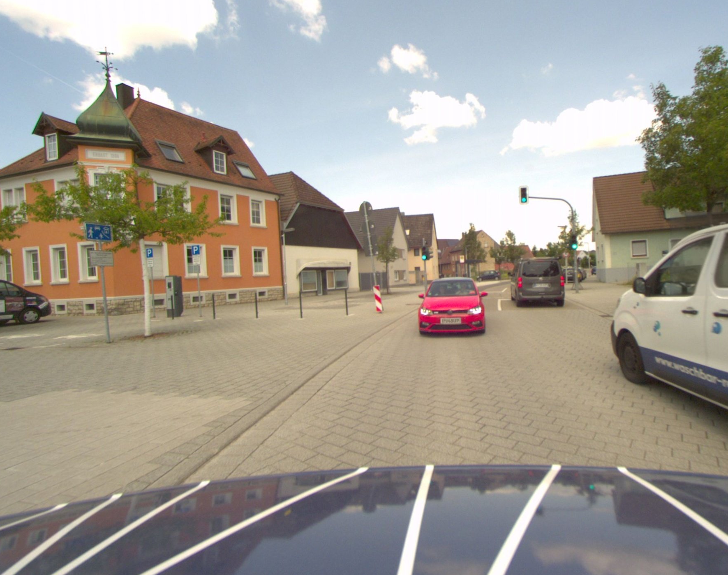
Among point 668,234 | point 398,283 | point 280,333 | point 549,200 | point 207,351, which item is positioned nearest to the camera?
point 207,351

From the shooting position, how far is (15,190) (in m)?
23.3

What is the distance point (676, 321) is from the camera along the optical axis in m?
3.38

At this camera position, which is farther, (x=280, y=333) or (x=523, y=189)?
(x=523, y=189)

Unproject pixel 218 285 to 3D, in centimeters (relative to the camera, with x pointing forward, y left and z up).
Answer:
(2479, 845, 17)

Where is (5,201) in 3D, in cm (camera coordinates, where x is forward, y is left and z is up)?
(2372, 1861, 464)

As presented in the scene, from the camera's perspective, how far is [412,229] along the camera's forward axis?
53.9 metres

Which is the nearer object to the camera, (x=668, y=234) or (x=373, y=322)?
(x=373, y=322)

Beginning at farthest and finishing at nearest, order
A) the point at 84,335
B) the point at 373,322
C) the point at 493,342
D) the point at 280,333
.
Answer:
the point at 84,335, the point at 373,322, the point at 280,333, the point at 493,342

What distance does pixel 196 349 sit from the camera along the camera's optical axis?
33.4ft

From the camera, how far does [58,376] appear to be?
8.14 m

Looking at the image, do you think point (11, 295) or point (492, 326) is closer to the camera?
point (492, 326)

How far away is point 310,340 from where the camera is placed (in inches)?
401

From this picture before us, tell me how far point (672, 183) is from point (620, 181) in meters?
28.6

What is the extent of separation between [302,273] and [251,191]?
6916mm

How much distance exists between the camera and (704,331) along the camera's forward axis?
116 inches

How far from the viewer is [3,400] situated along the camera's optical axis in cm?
668

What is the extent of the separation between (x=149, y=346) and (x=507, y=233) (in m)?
54.9

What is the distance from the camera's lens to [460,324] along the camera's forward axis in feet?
30.0

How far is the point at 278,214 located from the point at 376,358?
2267cm

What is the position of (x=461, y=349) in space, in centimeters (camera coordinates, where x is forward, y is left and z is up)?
(788, -215, -134)

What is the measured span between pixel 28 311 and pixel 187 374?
15.5 metres

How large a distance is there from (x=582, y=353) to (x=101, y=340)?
44.9 ft
